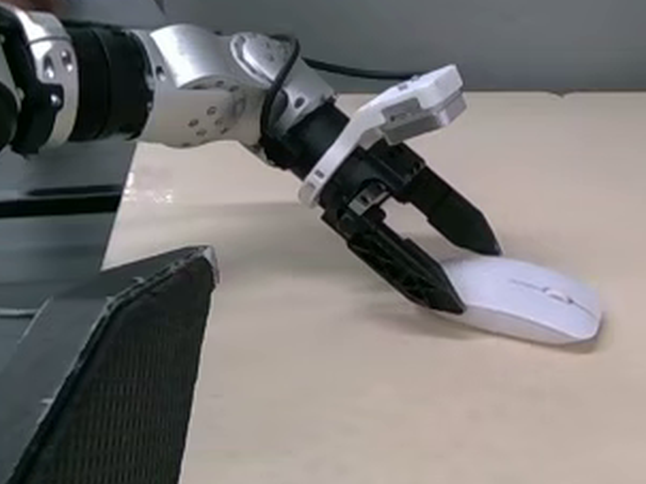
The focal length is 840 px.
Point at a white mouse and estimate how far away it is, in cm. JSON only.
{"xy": [521, 301], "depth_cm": 47.6}
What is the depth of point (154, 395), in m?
0.08
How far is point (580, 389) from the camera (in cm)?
43.7
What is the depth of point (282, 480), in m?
0.37
